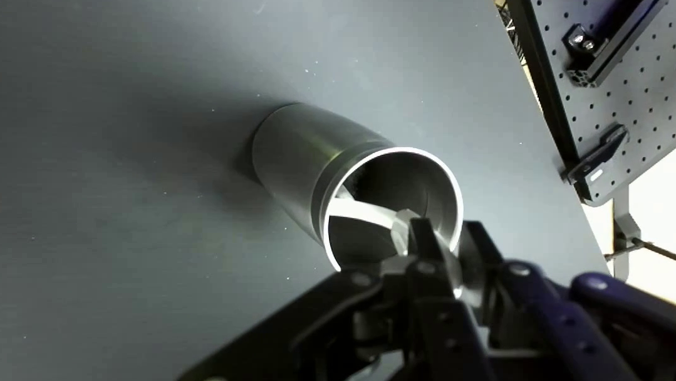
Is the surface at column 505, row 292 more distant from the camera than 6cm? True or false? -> True.
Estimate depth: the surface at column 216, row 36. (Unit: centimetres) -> 41.8cm from the camera.
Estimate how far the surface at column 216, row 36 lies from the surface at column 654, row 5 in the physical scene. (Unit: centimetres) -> They're about 49.7cm apart.
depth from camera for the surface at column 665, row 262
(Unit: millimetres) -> Somewhere near 1901mm.
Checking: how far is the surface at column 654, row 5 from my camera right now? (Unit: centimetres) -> Maybe 52.4cm.
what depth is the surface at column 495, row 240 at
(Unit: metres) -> Estimated at 0.578m.
